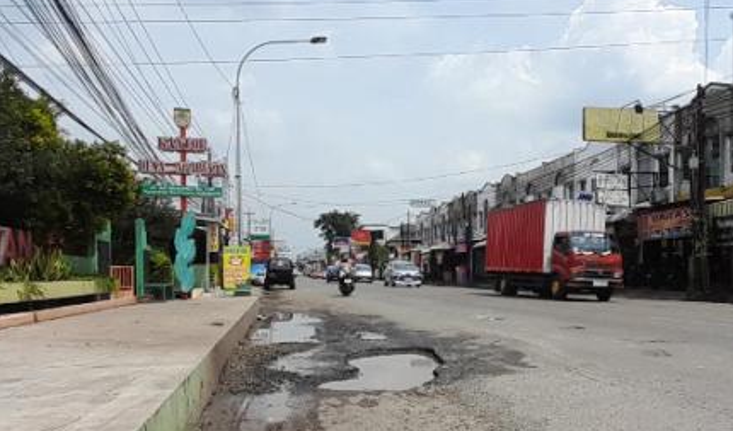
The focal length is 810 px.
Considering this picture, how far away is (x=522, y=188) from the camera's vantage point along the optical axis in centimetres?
5073

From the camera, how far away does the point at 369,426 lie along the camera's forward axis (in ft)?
20.7

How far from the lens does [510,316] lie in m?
17.3

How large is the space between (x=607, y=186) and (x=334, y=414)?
3094cm

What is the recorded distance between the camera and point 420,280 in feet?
160

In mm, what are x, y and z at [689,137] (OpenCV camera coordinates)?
(12170, -2943, 30843)

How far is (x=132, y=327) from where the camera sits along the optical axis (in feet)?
39.2

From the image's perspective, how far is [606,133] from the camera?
35.7m

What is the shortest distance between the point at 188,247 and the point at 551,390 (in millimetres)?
17552

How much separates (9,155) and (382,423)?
11.3m

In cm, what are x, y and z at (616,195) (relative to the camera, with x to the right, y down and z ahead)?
(1094, -88, 3569)

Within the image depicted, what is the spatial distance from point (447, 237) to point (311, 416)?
64.1m

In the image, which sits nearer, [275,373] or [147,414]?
[147,414]

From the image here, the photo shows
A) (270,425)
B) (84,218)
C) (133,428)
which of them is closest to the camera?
(133,428)

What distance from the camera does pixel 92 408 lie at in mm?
5250

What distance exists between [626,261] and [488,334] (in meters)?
25.6

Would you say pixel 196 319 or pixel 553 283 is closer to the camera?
pixel 196 319

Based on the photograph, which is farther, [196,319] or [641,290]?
[641,290]

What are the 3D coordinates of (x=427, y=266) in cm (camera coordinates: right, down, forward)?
(563, 478, 7518)

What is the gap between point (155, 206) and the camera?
3231cm

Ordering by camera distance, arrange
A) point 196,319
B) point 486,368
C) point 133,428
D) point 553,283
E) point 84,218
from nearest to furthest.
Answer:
point 133,428 → point 486,368 → point 196,319 → point 84,218 → point 553,283

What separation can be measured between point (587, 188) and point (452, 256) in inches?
1042

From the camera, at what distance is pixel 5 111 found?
18025mm
